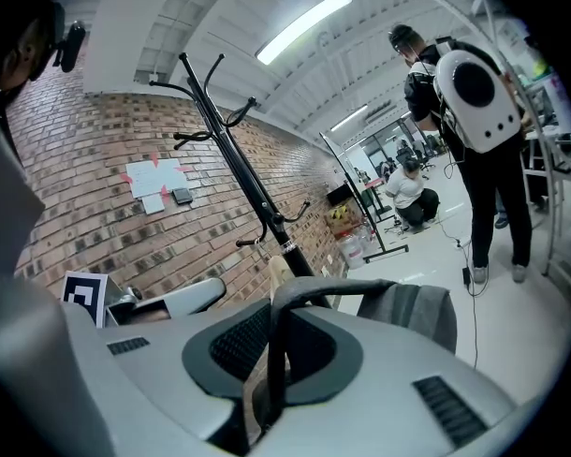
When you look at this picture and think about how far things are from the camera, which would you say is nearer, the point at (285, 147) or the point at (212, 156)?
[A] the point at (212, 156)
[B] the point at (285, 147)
A
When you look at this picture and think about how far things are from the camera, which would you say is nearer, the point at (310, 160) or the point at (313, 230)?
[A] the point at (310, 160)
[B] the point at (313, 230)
B
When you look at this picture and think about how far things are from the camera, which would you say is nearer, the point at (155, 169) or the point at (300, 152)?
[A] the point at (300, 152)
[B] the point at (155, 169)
B
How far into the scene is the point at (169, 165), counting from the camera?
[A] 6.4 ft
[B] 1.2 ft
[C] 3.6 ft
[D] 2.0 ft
D
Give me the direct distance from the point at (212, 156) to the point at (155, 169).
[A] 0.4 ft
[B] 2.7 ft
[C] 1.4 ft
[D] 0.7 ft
C
